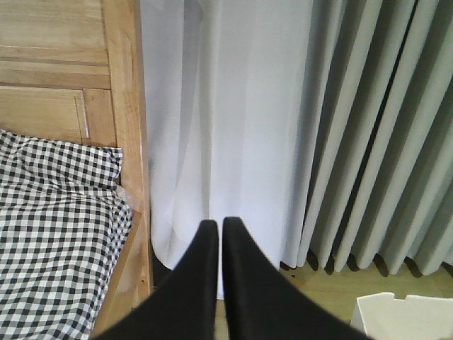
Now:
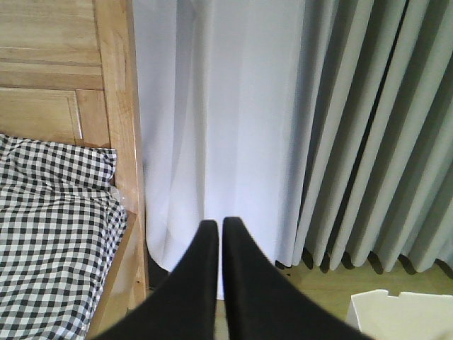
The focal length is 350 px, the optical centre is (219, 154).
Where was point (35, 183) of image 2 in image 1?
[42, 181]
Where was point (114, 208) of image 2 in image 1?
[119, 207]
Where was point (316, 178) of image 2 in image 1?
[322, 179]
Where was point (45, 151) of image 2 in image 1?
[52, 150]
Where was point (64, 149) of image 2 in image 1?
[71, 148]
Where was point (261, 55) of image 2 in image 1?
[268, 56]
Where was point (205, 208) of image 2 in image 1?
[210, 209]
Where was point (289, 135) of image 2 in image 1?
[295, 136]
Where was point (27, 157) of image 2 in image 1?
[34, 156]
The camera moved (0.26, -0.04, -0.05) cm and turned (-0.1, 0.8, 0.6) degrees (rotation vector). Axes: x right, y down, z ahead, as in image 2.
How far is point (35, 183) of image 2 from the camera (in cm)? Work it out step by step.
Match in image 1: (42, 181)
Lens distortion: small
Corrected for the turn = (42, 181) rotated by (0.1, -0.8, -0.6) degrees = (36, 182)
Shift in x = 36 - 35 = 1 px, too small to triangulate
Estimated depth ≈ 79.6 cm
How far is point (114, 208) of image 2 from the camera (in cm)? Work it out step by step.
Match in image 1: (119, 207)
Lens distortion: small
Corrected for the turn = (119, 207) rotated by (0.1, -0.8, -0.6) degrees = (114, 208)
Shift in x = 114 - 114 = 0 px, too small to triangulate
Estimated depth ≈ 83.4 cm
